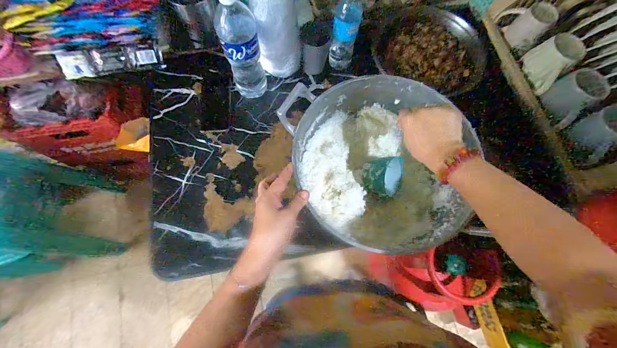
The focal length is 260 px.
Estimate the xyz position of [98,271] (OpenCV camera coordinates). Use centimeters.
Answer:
(-89.5, 41.4, 112.0)

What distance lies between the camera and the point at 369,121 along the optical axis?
53.4cm

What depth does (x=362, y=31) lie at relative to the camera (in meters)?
0.641

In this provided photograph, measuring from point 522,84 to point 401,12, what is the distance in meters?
0.323

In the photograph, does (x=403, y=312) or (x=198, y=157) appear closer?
(x=403, y=312)

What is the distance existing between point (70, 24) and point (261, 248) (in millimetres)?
620

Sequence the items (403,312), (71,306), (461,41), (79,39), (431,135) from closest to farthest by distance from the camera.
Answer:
(403,312), (431,135), (79,39), (461,41), (71,306)

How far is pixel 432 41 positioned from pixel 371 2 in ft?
0.611

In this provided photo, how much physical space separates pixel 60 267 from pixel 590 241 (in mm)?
1678

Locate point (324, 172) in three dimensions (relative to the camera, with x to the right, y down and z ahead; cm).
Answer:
(3.2, -0.4, 52.9)

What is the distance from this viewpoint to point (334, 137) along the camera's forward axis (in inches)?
21.86

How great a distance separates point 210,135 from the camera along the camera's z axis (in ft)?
2.122

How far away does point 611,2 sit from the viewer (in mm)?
490

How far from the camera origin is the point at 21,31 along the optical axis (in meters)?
0.518

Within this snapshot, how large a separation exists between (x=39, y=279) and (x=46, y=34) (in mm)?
1048

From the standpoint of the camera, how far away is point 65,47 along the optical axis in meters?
0.565

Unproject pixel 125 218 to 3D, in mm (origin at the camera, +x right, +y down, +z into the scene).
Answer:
(-824, 201, 1184)

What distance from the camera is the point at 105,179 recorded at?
1.130m

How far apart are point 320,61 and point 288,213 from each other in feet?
1.488

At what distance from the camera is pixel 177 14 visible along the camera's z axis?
1.946 feet

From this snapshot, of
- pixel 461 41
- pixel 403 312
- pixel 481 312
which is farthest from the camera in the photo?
pixel 481 312

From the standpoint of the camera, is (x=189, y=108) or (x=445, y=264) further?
(x=445, y=264)

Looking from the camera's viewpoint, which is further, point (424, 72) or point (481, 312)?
point (481, 312)
